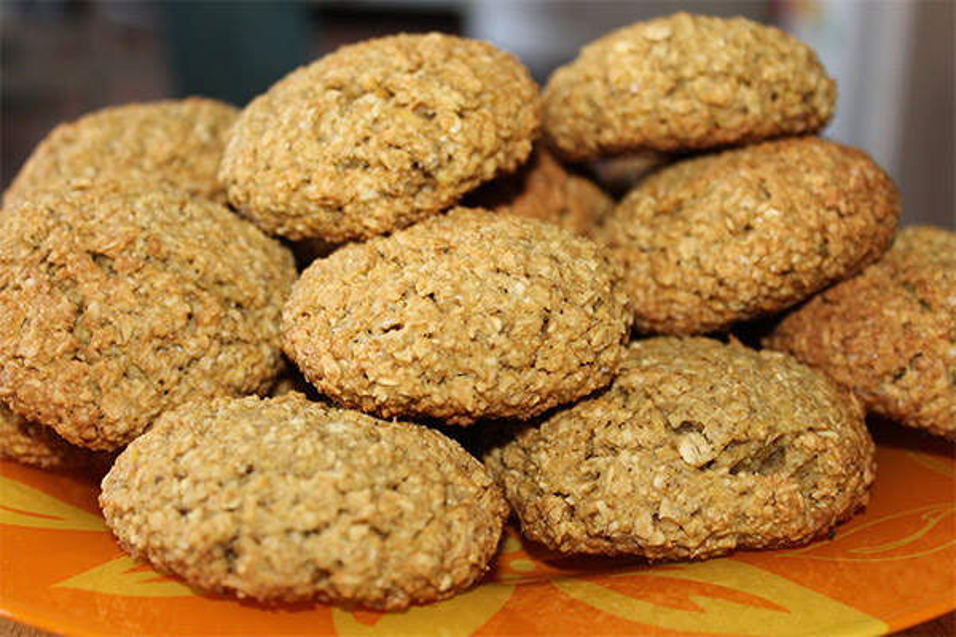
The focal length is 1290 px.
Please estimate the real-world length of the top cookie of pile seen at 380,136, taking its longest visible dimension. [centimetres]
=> 7
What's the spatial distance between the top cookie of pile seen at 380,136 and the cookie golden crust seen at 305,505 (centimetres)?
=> 8
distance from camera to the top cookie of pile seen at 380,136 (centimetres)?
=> 26
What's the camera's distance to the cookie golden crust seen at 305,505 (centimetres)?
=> 22
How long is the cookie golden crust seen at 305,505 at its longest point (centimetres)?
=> 7
